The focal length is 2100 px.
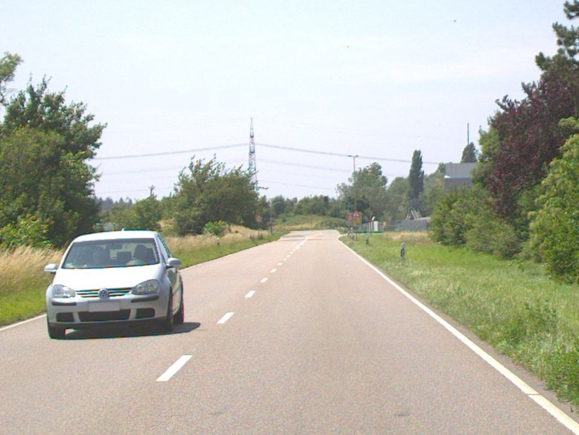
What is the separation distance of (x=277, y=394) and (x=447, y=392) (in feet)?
5.19

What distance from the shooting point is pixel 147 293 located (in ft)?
97.7

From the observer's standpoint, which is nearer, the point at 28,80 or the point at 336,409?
the point at 336,409

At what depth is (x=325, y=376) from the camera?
21.2m

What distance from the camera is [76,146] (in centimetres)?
6733

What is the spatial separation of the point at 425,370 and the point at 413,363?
1.14 metres

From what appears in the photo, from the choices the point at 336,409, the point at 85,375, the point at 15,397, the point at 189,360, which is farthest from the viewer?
the point at 189,360

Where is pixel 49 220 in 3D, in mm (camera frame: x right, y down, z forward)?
(-6902, 91, 60734)

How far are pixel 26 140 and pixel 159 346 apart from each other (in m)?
41.3

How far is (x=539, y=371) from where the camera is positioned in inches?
858

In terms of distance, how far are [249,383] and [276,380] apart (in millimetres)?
349

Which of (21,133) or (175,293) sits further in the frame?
(21,133)

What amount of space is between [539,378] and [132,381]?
4.00m

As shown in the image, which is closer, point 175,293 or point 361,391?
point 361,391

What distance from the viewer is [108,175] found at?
235ft

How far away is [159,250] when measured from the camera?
105ft

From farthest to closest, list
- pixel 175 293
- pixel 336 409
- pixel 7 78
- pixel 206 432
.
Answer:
pixel 7 78, pixel 175 293, pixel 336 409, pixel 206 432

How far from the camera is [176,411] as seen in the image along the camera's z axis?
17.3 m

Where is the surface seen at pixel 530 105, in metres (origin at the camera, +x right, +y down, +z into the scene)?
(7.87, -3.60, 68.37)

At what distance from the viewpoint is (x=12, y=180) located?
65046 millimetres

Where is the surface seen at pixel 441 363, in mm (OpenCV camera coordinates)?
(1680, 1597, 23140)

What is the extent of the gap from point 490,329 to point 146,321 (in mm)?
4887

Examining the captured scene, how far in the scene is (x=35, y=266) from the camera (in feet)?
167
